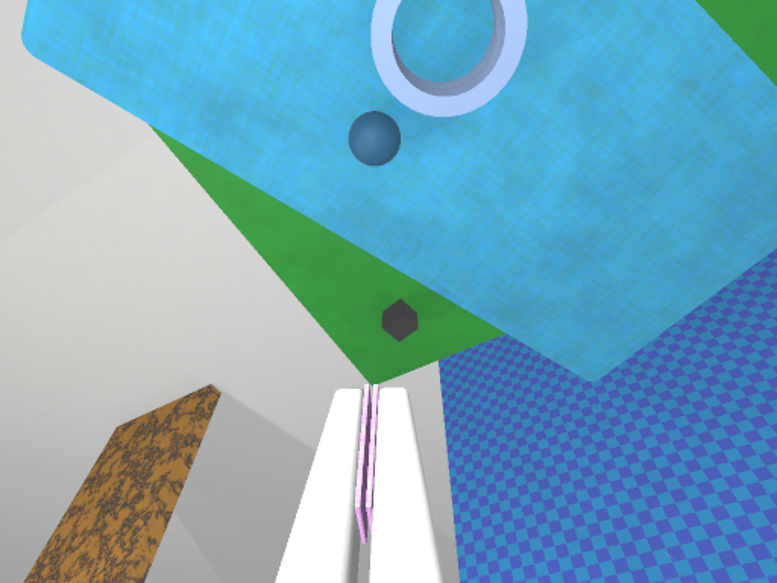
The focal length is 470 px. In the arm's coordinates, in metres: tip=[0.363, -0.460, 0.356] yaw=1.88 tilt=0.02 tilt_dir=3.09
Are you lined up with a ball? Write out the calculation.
Ball: at (374, 138)
Spot straight below the gripper: (392, 82)
Gap right in the picture ≈ -0.015 m
Gap up in the picture ≈ -0.032 m
Picture right, in the arm's axes = (cos(yaw), sin(yaw)) = (cos(1.88), sin(1.88)) = (-0.304, 0.953)
Picture up, in the arm's axes = (-sin(yaw), cos(yaw)) = (-0.953, -0.304)
Move = gap right × picture right + gap up × picture up = -0.015 × (-0.304, 0.953) + (-0.032) × (-0.953, -0.304) = (0.035, -0.005) m
Goal = tip + move = (0.363, -0.460) + (0.035, -0.005) = (0.398, -0.465) m
Distance to move = √(0.035² + (-0.005)²) = 0.035 m
Lined up (within 0.02 m)? 0.035 ≥ 0.02, so no
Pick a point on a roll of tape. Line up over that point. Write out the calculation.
Roll of tape: at (459, 88)
Spot straight below the gripper: (392, 82)
Gap right in the picture ≈ 0.050 m
Gap up in the picture ≈ -0.001 m
Picture right, in the arm's axes = (cos(yaw), sin(yaw)) = (cos(1.88), sin(1.88)) = (-0.304, 0.953)
Picture up, in the arm's axes = (-sin(yaw), cos(yaw)) = (-0.953, -0.304)
Move = gap right × picture right + gap up × picture up = 0.050 × (-0.304, 0.953) + (-0.001) × (-0.953, -0.304) = (-0.014, 0.048) m
Goal = tip + move = (0.363, -0.460) + (-0.014, 0.048) = (0.349, -0.412) m
Distance to move = √((-0.014)² + 0.048²) = 0.050 m
Already lined up (within 0.02 m)? 0.050 ≥ 0.02, so no
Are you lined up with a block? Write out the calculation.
Block: at (399, 321)
Spot straight below the gripper: (392, 82)
Gap right in the picture ≈ -0.005 m
Gap up in the picture ≈ -0.224 m
Picture right, in the arm's axes = (cos(yaw), sin(yaw)) = (cos(1.88), sin(1.88)) = (-0.304, 0.953)
Picture up, in the arm's axes = (-sin(yaw), cos(yaw)) = (-0.953, -0.304)
Move = gap right × picture right + gap up × picture up = -0.005 × (-0.304, 0.953) + (-0.224) × (-0.953, -0.304) = (0.215, 0.063) m
Goal = tip + move = (0.363, -0.460) + (0.215, 0.063) = (0.578, -0.397) m
Distance to move = √(0.215² + 0.063²) = 0.224 m
Lined up (within 0.02 m)? 0.224 ≥ 0.02, so no
